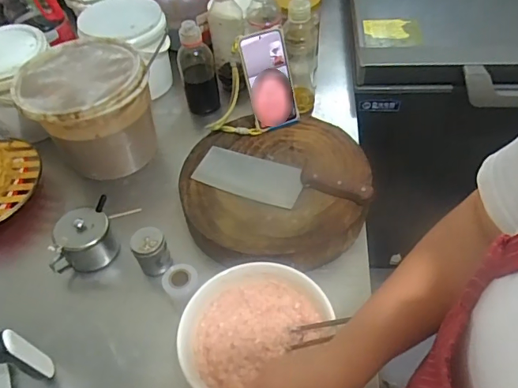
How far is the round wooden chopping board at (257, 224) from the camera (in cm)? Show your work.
Endpoints: (179, 194), (372, 194)
True size ≈ 33.0 cm
Apparent size = 372 - 179 = 193 px
Focal length ≈ 450 px
Distance from the camera = focal length × true size / apparent size = 450 × 33.0 / 193 = 76.9 cm
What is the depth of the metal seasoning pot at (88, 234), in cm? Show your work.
Endpoints: (102, 195), (102, 270)
True size ≈ 12.1 cm
Apparent size = 270 - 195 = 75 px
Distance from the camera = focal length × true size / apparent size = 450 × 12.1 / 75 = 72.6 cm
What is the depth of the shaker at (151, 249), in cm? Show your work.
Endpoints: (139, 229), (162, 275)
True size ≈ 8.1 cm
Apparent size = √((162 - 139)² + (275 - 229)²) = 51 px
Distance from the camera = focal length × true size / apparent size = 450 × 8.1 / 51 = 71.5 cm
